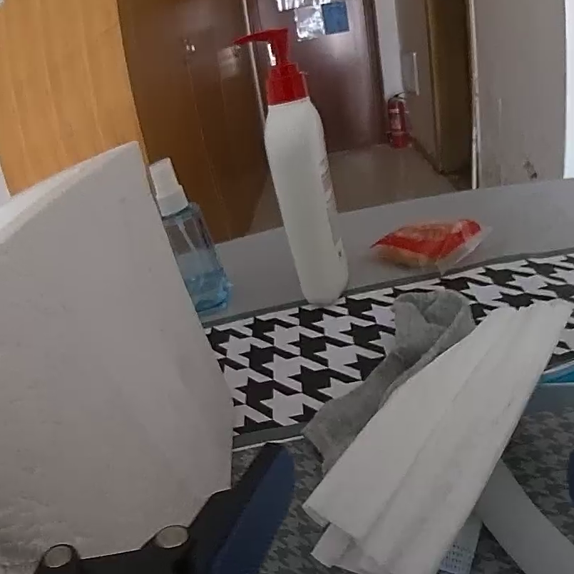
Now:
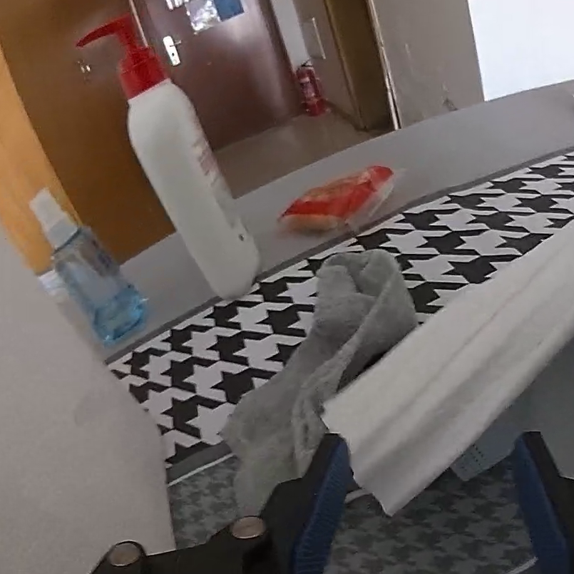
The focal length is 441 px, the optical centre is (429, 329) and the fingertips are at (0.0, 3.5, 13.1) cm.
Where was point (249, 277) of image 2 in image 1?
[338, 290]
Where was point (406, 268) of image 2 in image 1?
[479, 315]
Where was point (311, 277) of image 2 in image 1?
[393, 304]
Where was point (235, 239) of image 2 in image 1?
[335, 254]
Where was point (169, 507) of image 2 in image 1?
[231, 470]
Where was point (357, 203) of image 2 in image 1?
[447, 249]
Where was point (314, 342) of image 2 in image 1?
[393, 364]
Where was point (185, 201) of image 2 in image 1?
[301, 210]
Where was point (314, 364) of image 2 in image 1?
[389, 382]
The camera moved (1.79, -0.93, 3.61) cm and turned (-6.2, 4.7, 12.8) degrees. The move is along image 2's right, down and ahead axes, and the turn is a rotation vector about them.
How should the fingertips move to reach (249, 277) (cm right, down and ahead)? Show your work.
In image 1: (338, 290)
Lens distortion: too large to triangulate
Depth by eye ≈ 27.0 cm
Right of the camera ≈ -11.8 cm
Down from the camera ≈ -3.4 cm
From the fingertips = (right, down, depth) - fingertips = (-11.8, -3.4, 27.0) - (0.0, 3.5, 13.1) = (-11.8, -6.9, 13.9) cm
Between the fingers? no
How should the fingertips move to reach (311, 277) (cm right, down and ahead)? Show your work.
In image 1: (393, 304)
Lens distortion: too large to triangulate
Depth by eye ≈ 26.8 cm
Right of the camera ≈ -7.4 cm
Down from the camera ≈ -3.2 cm
From the fingertips = (right, down, depth) - fingertips = (-7.4, -3.2, 26.8) - (0.0, 3.5, 13.1) = (-7.4, -6.7, 13.7) cm
Between the fingers? no
